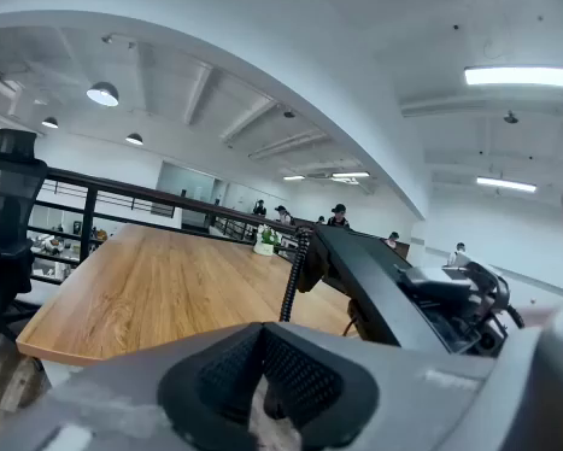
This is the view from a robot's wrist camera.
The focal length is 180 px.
In this image, which is closer: the point at [356, 216] or the point at [152, 228]?
Answer:
point at [152, 228]
Distance of the point at [327, 100] relative to the point at [356, 216] in feet? Digits only.
Answer:
15.6
Check if the point at [327, 100] is closer to camera than the point at [299, 163]. Reply YES or NO.
Answer:
YES
How far away does the point at [324, 212] sit from the point where this was shot in feet? Digits only.
Answer:
21.2
